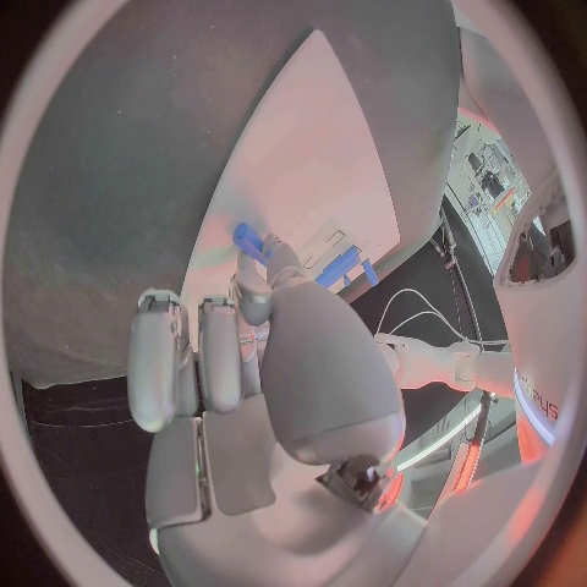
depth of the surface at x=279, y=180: 99 millimetres
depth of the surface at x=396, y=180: 150 millimetres
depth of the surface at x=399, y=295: 650 millimetres
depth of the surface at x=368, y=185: 138 millimetres
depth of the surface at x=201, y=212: 95 millimetres
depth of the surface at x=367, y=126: 86 millimetres
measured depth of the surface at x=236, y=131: 67 millimetres
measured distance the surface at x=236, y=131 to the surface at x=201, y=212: 48 millimetres
